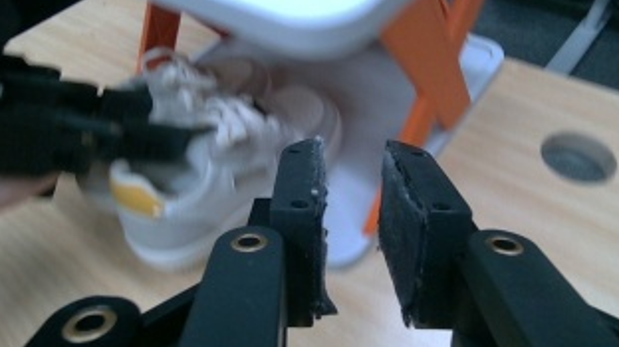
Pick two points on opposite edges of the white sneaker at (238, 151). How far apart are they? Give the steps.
Physical size ≈ 15.8 cm
Edges: (125, 236), (317, 92)
Size in pixels = √((317 - 125)² + (236 - 92)²) = 240 px
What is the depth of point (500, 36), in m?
1.50
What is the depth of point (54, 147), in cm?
19.3
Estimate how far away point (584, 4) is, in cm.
158.3
